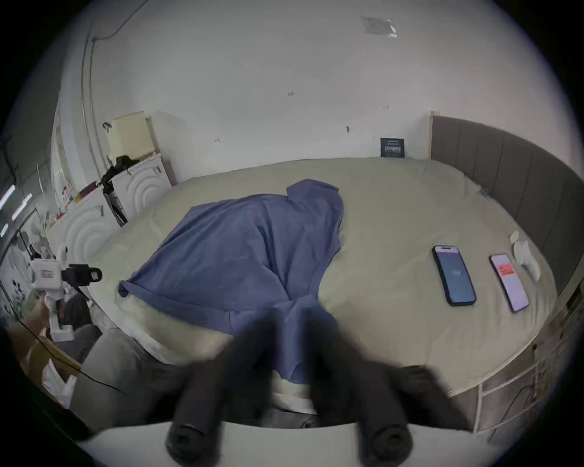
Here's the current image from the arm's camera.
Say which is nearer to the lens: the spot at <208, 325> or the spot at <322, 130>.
The spot at <208, 325>.

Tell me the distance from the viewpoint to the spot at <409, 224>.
38.2 centimetres.

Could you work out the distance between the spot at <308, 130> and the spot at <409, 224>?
95.5 centimetres.

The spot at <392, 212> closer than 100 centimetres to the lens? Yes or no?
Yes.

